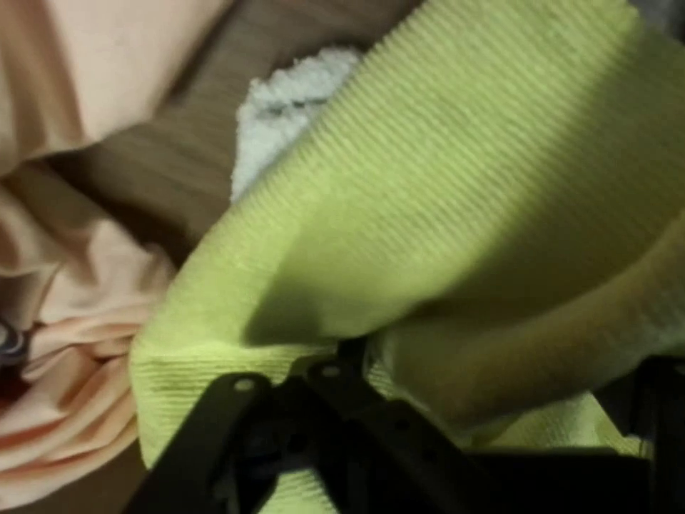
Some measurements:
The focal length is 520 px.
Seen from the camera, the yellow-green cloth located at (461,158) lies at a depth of 112 millimetres.
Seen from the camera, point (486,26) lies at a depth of 101 millimetres.
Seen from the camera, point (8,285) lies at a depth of 128 millimetres.
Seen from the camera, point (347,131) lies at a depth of 113 millimetres.
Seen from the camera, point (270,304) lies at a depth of 135 millimetres.
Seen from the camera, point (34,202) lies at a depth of 130 millimetres.
